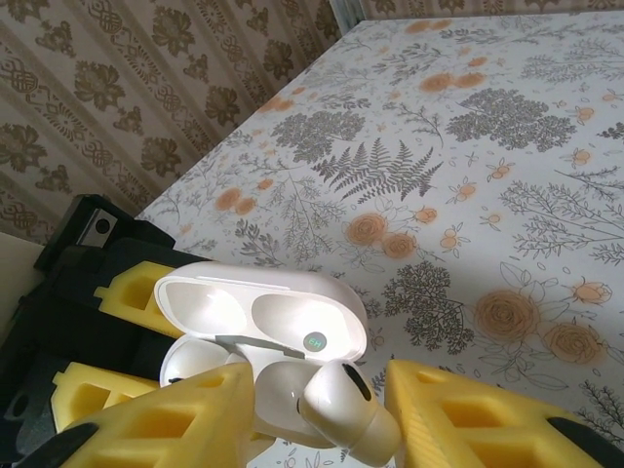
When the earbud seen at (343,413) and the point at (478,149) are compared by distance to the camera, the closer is the earbud seen at (343,413).
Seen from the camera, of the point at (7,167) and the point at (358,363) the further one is the point at (7,167).
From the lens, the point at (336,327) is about 0.089 m away.
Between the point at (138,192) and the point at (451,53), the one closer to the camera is the point at (451,53).
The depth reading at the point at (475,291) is 0.285 m.
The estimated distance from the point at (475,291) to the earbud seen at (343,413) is 0.239 m.
